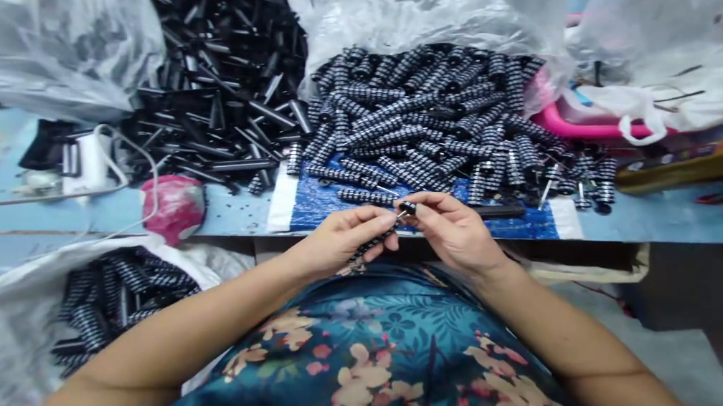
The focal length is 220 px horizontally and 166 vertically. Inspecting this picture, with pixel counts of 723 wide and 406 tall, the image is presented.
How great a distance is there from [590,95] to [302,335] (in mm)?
536

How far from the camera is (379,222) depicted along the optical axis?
23.6 cm

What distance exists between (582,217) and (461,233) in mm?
276

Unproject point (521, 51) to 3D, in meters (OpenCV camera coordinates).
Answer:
(0.191, -0.240, 0.234)

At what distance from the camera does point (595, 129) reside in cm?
30.2

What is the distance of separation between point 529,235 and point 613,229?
131 millimetres

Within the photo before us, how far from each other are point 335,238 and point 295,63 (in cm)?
44.7

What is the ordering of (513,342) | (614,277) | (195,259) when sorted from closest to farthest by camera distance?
(513,342), (195,259), (614,277)

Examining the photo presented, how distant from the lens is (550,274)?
0.483 m

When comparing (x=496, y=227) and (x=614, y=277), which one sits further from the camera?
(x=614, y=277)

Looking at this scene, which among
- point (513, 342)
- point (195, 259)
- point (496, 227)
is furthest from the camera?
point (195, 259)

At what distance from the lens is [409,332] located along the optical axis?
23.2 centimetres

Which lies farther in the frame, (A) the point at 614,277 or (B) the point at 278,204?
(A) the point at 614,277

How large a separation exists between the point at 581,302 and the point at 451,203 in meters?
1.259

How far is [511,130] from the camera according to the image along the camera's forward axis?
0.328 meters

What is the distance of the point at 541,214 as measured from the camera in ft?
1.109

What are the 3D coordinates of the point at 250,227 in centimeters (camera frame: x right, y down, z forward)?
(-17.9, 5.1, 38.2)

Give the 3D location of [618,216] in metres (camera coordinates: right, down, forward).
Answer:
(0.410, 0.029, 0.335)

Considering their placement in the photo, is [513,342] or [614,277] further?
[614,277]

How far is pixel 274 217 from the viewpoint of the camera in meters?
0.375

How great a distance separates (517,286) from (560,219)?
19.1cm

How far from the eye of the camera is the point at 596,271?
1.488ft

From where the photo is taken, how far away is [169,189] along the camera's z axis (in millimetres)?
362
